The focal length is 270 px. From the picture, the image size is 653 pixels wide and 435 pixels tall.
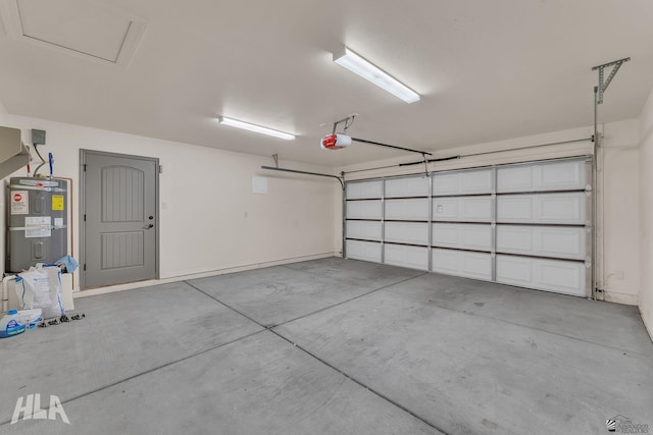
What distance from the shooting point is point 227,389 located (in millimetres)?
1936

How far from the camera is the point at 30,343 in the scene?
101 inches

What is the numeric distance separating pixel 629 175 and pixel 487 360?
364cm

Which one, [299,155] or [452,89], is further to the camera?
[299,155]

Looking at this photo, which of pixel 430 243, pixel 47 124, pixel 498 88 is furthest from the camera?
pixel 430 243

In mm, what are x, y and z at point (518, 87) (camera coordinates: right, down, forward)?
(1986, -1349, 2838)

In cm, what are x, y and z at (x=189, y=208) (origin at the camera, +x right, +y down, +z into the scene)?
(-257, -17, 515)

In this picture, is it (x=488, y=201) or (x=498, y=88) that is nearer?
(x=498, y=88)

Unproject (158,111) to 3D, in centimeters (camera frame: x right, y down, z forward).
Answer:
(-214, -136, 351)

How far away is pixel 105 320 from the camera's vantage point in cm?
317

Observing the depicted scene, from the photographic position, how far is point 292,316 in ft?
10.8

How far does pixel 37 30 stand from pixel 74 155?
2717 millimetres

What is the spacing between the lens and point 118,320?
318 cm

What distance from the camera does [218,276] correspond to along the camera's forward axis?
537 centimetres

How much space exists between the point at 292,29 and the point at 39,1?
1.53m

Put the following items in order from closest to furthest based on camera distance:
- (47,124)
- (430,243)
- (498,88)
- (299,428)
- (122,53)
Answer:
(299,428) < (122,53) < (498,88) < (47,124) < (430,243)

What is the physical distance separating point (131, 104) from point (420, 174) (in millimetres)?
5230

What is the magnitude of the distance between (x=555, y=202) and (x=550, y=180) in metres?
0.36

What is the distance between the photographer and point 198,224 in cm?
526

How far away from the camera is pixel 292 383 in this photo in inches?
79.1

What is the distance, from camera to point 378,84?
2.63 meters

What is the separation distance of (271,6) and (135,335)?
3166mm

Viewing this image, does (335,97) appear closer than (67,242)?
Yes
